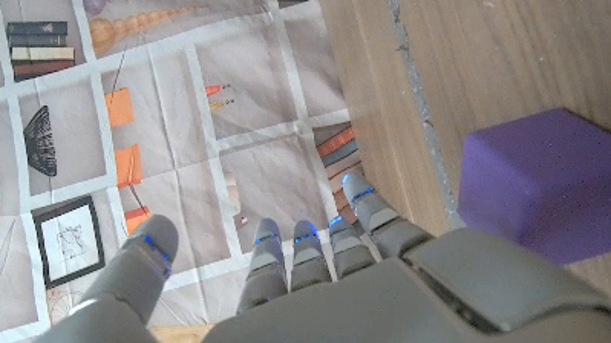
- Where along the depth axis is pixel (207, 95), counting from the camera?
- 555 millimetres from the camera.
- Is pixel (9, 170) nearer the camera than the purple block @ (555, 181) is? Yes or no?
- No.
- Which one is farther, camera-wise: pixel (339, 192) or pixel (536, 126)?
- Pixel (339, 192), it's more distant.
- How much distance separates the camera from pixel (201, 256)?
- Roughly 488 millimetres.
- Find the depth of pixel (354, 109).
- Its depth is about 501 millimetres.
